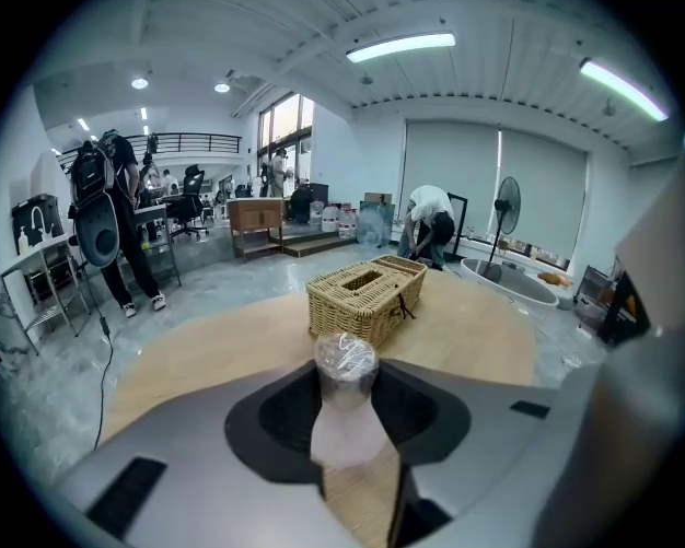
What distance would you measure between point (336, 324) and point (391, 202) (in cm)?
356.4

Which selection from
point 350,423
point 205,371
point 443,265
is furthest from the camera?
point 443,265

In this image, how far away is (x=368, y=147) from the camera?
3.15 m

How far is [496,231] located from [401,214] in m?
1.95

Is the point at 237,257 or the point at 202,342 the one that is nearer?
the point at 202,342

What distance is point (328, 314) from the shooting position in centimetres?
25.2

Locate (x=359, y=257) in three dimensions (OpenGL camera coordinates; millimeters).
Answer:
(258, 251, -2493)

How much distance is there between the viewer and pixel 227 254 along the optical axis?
2.08m

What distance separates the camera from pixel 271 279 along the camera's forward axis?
162.6 centimetres

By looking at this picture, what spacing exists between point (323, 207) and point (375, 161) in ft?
5.09

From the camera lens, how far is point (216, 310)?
3.568 feet

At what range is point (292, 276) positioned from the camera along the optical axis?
68.10 inches

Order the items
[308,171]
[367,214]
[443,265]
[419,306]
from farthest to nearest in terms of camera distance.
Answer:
[308,171], [367,214], [443,265], [419,306]

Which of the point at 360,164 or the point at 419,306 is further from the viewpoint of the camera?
the point at 360,164

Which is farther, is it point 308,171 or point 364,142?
point 308,171

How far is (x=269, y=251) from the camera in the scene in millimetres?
2513

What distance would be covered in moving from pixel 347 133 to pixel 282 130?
3294 millimetres

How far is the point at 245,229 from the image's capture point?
5.995 ft

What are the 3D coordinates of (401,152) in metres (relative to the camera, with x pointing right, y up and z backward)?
(1.186, 2.504, -2.846)

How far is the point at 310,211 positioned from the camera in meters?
3.50

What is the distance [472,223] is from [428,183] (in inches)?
46.30

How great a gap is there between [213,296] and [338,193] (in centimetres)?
361.2

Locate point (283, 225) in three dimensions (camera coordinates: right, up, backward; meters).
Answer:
(-1.257, 1.036, -3.380)
